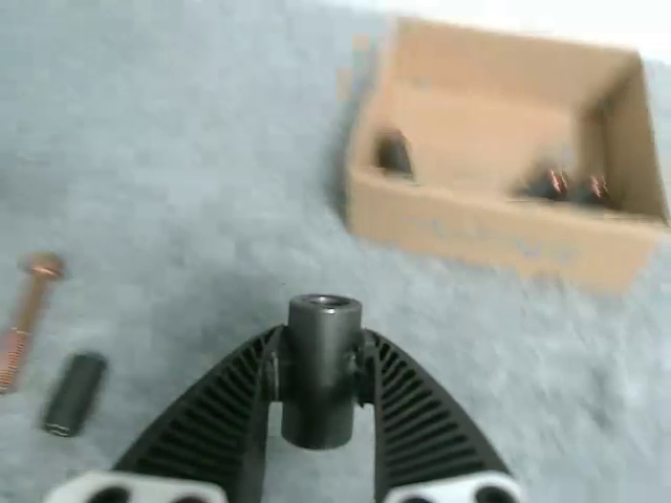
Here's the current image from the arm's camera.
Which direction, as seen by the camera, would carry the loose sleeve at 74,392 toward the black sleeve at 320,323 rather than away from it: right or left?
right
If the black sleeve at 320,323 gets picked up only if it is not closer to the camera than the loose sleeve at 74,392, does the black sleeve at 320,323 get picked up?
no
Drawing a vertical line through the loose sleeve at 74,392, how many of the black sleeve at 320,323 and the loose sleeve at 74,392 lie strictly to its right in the picture: one or none?
one
With only the camera's flash lighting them and equally reflective surfaces, which should I tell someone will look brighter, the black sleeve at 320,323 or the loose sleeve at 74,392?
the black sleeve
